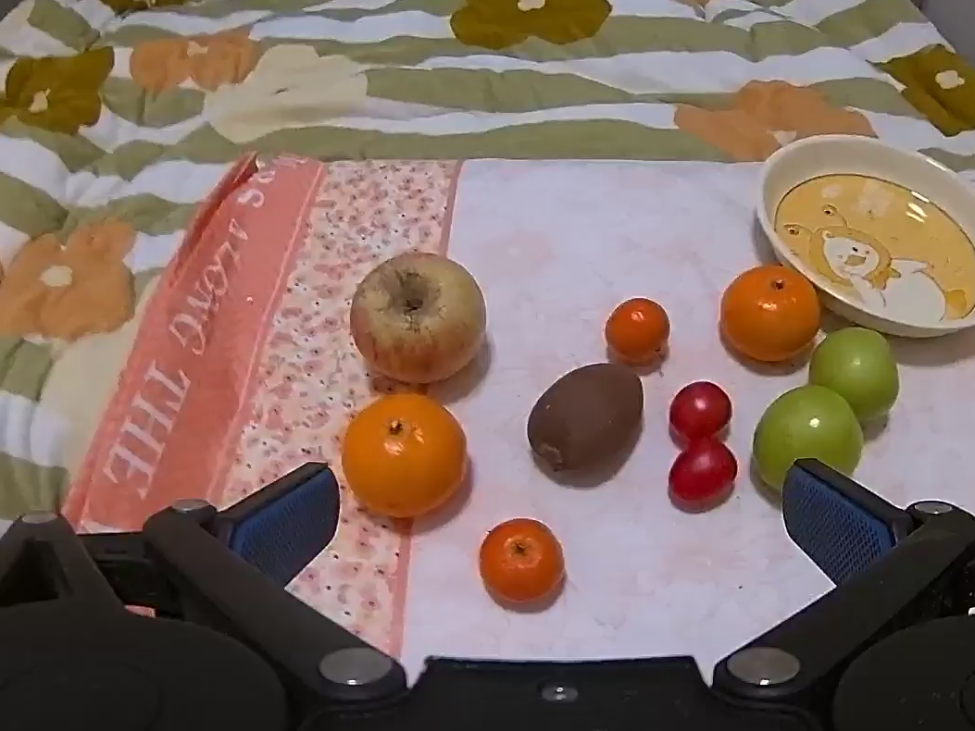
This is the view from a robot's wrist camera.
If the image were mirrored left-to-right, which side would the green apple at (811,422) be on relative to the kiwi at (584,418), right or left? left
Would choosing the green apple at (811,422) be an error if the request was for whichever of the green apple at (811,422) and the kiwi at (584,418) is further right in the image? no
